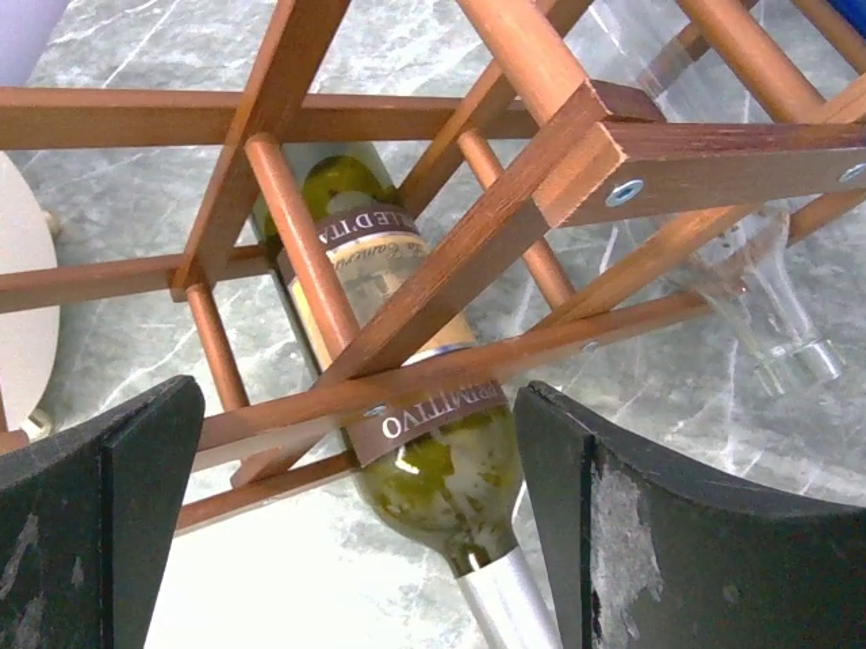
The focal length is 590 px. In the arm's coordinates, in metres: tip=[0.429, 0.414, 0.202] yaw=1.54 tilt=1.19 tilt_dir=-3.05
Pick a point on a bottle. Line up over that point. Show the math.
Bottle: pixel (439, 479)
Where the gripper would land: (399, 416)
Offset right in the image ≈ 0.003 m
Offset up in the image ≈ -0.018 m
Image right, in the arm's axes = (cos(yaw), sin(yaw)) = (cos(1.54), sin(1.54)) = (0.031, 1.000)
Image up, in the arm's axes = (-sin(yaw), cos(yaw)) = (-1.000, 0.031)
Move = offset right · image right + offset up · image up = 0.003 · (0.031, 1.000) + (-0.018) · (-1.000, 0.031) = (0.018, 0.002) m
Target = tip + move = (0.429, 0.414) + (0.018, 0.002) = (0.447, 0.416) m
Length of the move = √(0.018² + 0.002²) = 0.018 m
Lined up before the move (within 0.02 m)? 0.018 < 0.02, so yes
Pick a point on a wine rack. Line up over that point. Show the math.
Wine rack: pixel (610, 165)
Where the gripper would land: (399, 416)
Offset right in the image ≈ 0.060 m
Offset up in the image ≈ 0.029 m
Image right, in the arm's axes = (cos(yaw), sin(yaw)) = (cos(1.54), sin(1.54)) = (0.031, 1.000)
Image up, in the arm's axes = (-sin(yaw), cos(yaw)) = (-1.000, 0.031)
Move = offset right · image right + offset up · image up = 0.060 · (0.031, 1.000) + 0.029 · (-1.000, 0.031) = (-0.027, 0.061) m
Target = tip + move = (0.429, 0.414) + (-0.027, 0.061) = (0.402, 0.475) m
Length of the move = √((-0.027)² + 0.061²) = 0.067 m
Lined up before the move (within 0.02 m)? 0.067 ≥ 0.02, so no
